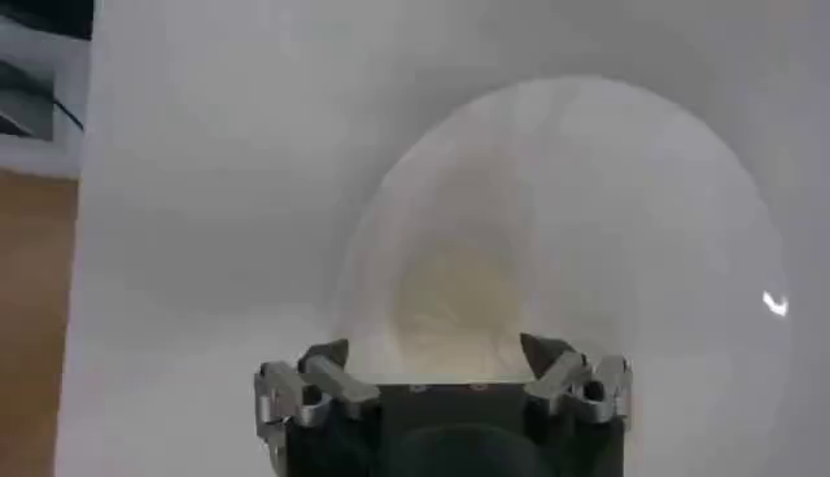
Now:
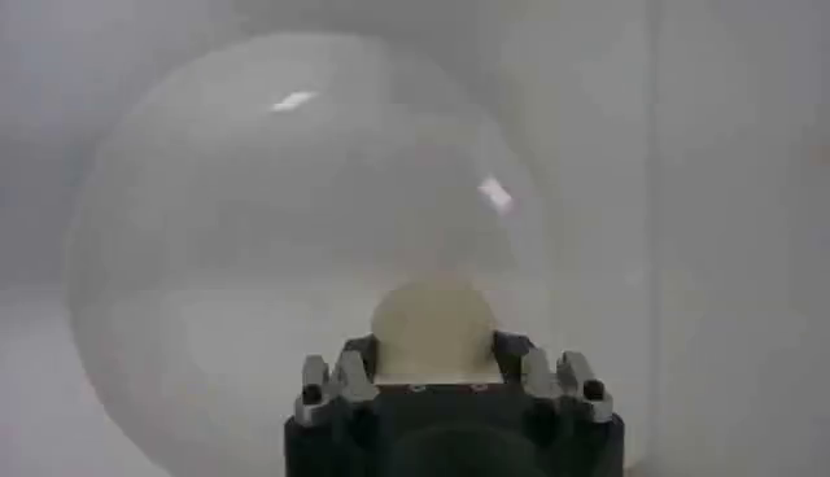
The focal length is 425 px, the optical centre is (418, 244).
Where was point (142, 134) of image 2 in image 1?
[416, 170]
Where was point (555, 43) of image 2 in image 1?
[809, 96]
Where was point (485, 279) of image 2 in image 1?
[713, 349]
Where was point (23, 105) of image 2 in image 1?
[307, 133]
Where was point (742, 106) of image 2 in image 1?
out of view
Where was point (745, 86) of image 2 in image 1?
out of view
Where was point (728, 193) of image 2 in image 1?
out of view
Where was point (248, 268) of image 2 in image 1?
[485, 313]
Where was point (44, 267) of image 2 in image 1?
[303, 292]
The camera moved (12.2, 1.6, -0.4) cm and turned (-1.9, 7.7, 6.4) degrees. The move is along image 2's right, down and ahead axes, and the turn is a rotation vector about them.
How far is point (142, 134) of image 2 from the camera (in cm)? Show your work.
Same point in image 1: (416, 170)
Lens distortion: small
With the camera's turn undone = (416, 170) rotated by (1.9, -7.7, -6.4) degrees = (349, 158)
Shift in x = 349 - 142 = 207 px
Pixels from centre = 349 - 418 = -69 px
Depth = (focal length * move right - pixels from centre * move ahead) / shift = (425 * 12.2 - (-69) * (-0.4)) / 207 = (5185 - 27.6) / 207 = 5157.4 / 207 = 24.9 cm
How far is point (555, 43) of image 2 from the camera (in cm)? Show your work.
Same point in image 1: (809, 96)
Lens distortion: small
With the camera's turn undone = (809, 96) rotated by (1.9, -7.7, -6.4) degrees = (702, 60)
Shift in x = 702 - 555 = 147 px
Pixels from centre = 702 - 418 = 284 px
Depth = (focal length * move right - pixels from centre * move ahead) / shift = (425 * 12.2 - 284 * (-0.4)) / 147 = (5185 - (-113.6)) / 147 = 5298.6 / 147 = 36.0 cm
